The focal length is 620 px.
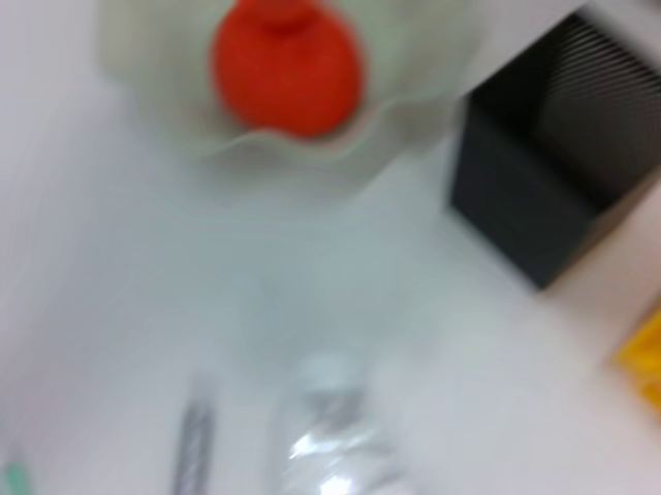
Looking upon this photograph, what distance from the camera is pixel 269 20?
32.4 centimetres

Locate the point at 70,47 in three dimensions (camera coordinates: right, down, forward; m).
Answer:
(-0.175, -0.133, 0.416)

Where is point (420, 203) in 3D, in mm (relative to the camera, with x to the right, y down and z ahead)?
(48, -26, 356)

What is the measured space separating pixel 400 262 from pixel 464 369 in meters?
0.067

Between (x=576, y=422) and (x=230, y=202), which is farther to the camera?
(x=230, y=202)

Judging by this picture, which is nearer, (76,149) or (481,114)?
(481,114)

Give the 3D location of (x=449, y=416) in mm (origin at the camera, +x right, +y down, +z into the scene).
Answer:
(56, 84, 315)

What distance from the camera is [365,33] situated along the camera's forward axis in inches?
15.64

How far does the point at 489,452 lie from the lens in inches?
12.11

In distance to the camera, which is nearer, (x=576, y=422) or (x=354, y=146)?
(x=576, y=422)

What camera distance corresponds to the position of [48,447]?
32.6cm

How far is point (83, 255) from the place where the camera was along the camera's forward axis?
362 mm

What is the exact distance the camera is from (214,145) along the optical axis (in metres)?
0.367

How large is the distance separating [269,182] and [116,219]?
0.092 m

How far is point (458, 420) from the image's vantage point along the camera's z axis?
314 mm

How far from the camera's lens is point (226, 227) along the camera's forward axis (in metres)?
0.360

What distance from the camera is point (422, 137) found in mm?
371

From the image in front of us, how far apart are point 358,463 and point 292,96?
0.191m

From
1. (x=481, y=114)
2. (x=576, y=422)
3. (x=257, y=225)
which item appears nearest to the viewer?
(x=481, y=114)

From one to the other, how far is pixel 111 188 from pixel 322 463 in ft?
0.663

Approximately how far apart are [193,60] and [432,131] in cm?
15.6

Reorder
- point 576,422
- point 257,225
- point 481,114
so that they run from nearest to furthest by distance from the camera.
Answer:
point 481,114, point 576,422, point 257,225

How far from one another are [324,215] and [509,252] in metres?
0.104
